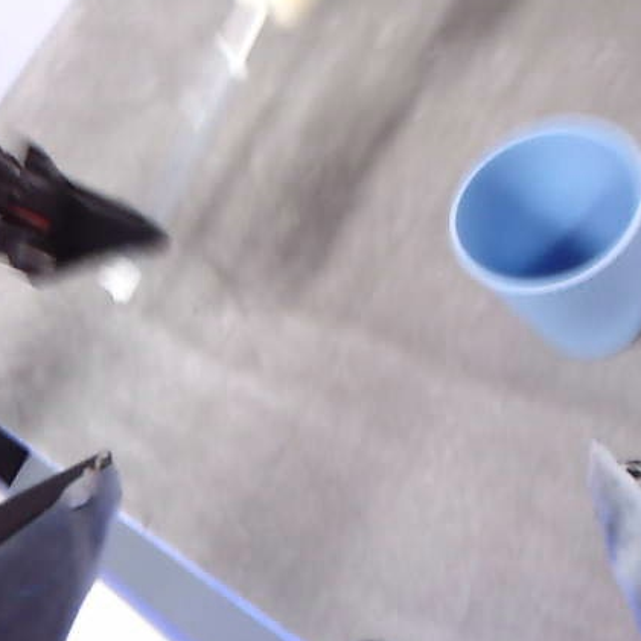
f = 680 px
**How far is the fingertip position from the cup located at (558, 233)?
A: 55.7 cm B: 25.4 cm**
B

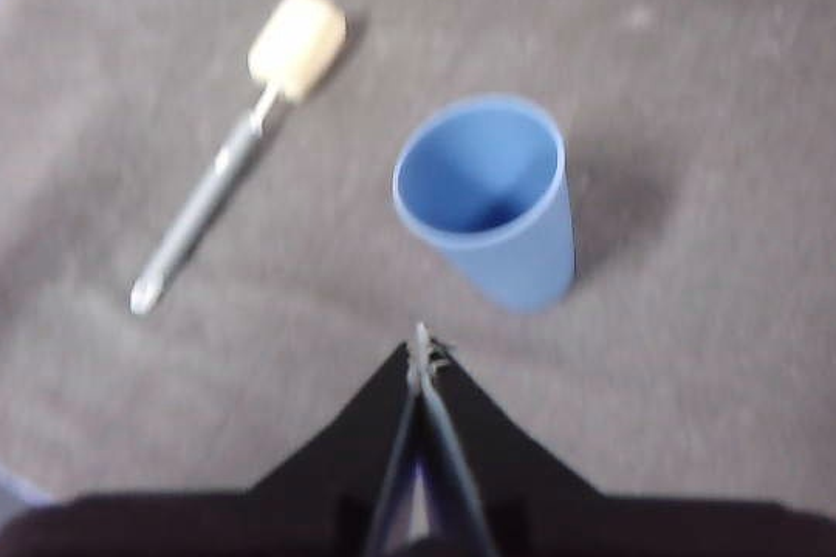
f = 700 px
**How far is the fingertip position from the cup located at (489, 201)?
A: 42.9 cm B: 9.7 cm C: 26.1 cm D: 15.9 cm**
C

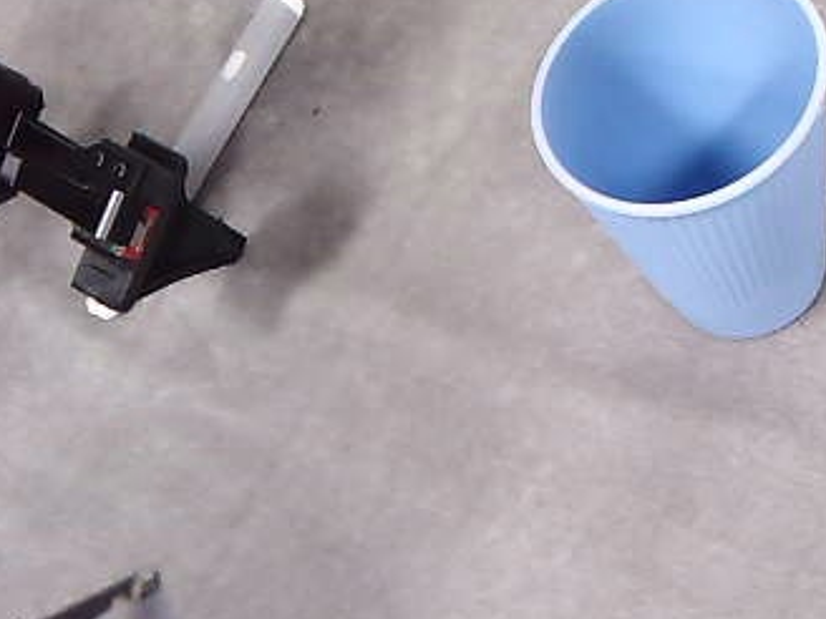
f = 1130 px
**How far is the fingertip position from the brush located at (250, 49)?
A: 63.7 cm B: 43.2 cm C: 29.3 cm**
B

